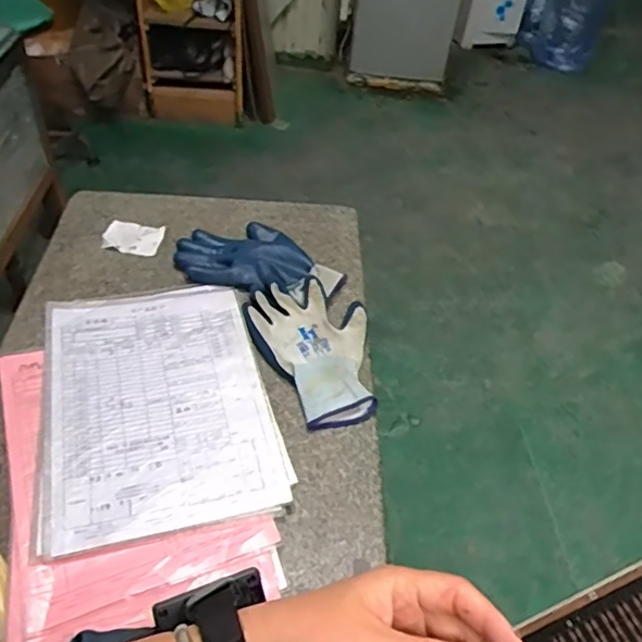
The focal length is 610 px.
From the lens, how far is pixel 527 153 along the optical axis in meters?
2.051

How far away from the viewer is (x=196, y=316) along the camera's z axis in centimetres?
72.5

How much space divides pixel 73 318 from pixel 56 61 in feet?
4.368

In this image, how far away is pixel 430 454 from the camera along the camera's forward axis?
1.233 metres

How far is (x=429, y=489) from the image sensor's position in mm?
1159

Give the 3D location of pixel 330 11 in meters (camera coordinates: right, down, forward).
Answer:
(0.035, -1.167, 2.312)

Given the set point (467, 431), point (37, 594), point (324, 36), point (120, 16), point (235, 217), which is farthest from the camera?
point (324, 36)

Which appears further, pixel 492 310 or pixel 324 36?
pixel 324 36

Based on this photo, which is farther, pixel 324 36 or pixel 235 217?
pixel 324 36

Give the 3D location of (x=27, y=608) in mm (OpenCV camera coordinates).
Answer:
(-232, 228, 485)

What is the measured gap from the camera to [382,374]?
4.392ft

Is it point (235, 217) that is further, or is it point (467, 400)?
point (467, 400)

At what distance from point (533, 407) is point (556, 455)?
0.142m

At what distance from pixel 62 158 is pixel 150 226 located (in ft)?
3.257

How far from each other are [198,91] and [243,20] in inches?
9.60

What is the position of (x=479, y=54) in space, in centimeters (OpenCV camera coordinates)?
(68.2, -114.5, 264.0)

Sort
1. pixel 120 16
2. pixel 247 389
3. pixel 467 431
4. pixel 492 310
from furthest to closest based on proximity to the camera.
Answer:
pixel 120 16 > pixel 492 310 > pixel 467 431 > pixel 247 389

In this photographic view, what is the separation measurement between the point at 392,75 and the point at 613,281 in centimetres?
109.4

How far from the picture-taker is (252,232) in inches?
32.83

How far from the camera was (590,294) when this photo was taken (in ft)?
5.376

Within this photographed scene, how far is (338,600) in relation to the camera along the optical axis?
332mm

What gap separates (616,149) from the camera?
2114 millimetres

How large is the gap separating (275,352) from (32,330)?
272 millimetres
